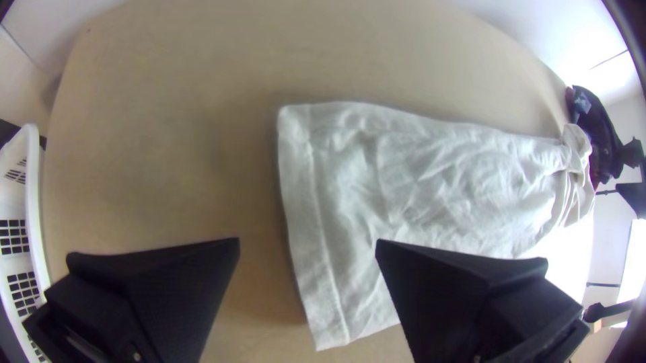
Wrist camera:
The shirt at pixel <431, 182> — depth? Give it in mm. Answer in JSON.
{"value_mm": 166}
Estimate how far from the lens the surface at <404, 144> is. Give it in mm. Answer in JSON.
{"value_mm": 165}
Determine whether the surface at <231, 206> is located at a distance greater than 200 millimetres from the camera. Answer in JSON.
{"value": false}
For this image, determine the depth of the surface at <172, 325>. Give it in mm. Answer in JSON.
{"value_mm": 53}
